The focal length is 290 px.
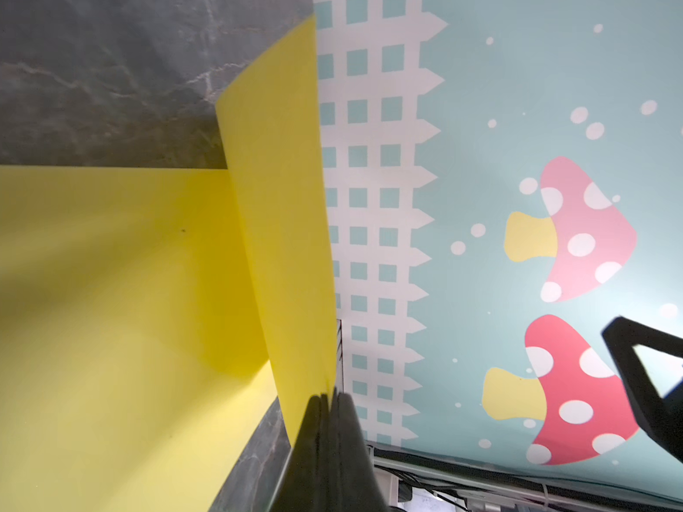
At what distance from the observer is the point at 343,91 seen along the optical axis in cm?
42.6

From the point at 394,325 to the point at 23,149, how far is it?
0.51 metres

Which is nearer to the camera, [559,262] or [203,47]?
[203,47]

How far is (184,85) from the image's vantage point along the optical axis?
14.1 cm

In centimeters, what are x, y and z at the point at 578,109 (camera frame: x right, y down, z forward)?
(29.7, -17.4, 37.9)

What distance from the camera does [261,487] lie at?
0.25 metres

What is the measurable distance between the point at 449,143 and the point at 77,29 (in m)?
0.41

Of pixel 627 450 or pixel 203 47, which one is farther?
pixel 627 450

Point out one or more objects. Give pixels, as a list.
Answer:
- pale yellow sheet [280, 221]

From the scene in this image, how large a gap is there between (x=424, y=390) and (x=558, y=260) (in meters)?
0.31

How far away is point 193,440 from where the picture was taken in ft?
0.53

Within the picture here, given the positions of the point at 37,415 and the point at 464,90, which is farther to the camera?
the point at 464,90

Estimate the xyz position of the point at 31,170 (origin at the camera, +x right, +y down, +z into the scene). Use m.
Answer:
(-0.094, -0.024, 0.082)

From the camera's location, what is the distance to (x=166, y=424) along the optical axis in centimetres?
14.2

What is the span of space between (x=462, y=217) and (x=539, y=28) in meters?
0.23

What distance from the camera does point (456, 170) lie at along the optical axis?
43.0 centimetres

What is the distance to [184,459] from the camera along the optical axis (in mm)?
155

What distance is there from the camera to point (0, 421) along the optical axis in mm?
79
